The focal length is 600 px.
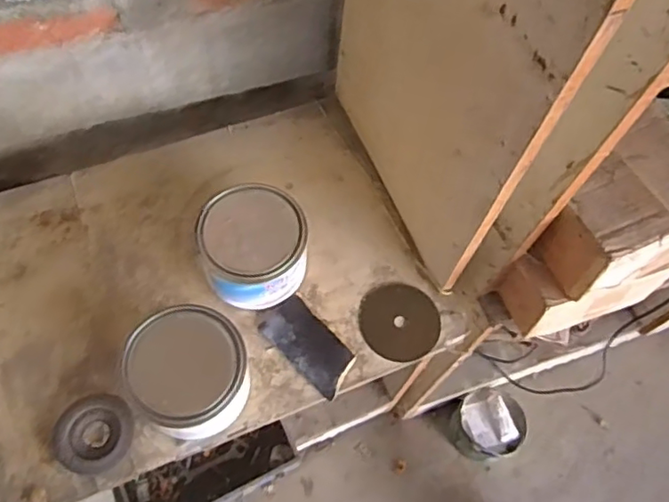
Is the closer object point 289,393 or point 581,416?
point 289,393

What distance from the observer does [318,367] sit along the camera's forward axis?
2.433ft

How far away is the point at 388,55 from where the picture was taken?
27.73 inches

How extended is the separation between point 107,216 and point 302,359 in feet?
1.081

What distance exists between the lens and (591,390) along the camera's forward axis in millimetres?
1461

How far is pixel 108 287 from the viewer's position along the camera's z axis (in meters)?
0.772

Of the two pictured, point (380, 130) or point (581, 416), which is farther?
point (581, 416)

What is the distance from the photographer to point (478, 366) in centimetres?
134.5

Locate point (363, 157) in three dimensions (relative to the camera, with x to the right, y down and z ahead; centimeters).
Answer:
(4.2, -13.6, 88.1)

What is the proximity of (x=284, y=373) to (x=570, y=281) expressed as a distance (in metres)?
0.351

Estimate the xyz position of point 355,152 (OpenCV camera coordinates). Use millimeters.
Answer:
(31, -144, 883)

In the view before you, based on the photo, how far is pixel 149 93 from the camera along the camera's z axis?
0.836 metres

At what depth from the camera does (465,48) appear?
0.539m

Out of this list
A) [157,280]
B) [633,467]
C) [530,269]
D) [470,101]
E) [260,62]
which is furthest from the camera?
[633,467]

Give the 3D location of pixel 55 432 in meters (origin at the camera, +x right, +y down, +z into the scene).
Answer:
(-0.319, 0.207, 0.691)

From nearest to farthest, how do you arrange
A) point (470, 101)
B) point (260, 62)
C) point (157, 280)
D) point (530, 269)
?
point (470, 101)
point (530, 269)
point (157, 280)
point (260, 62)

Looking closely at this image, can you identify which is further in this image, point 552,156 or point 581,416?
point 581,416

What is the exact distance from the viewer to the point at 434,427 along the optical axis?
56.80 inches

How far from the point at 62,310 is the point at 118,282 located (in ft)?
0.244

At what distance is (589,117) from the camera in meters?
0.510

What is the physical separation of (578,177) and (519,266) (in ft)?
0.582

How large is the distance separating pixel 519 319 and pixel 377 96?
336mm

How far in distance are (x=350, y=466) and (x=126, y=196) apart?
32.81 inches
